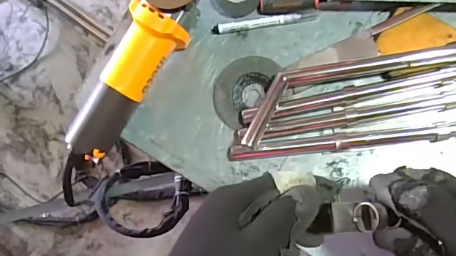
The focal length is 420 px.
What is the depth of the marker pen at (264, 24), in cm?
53.2
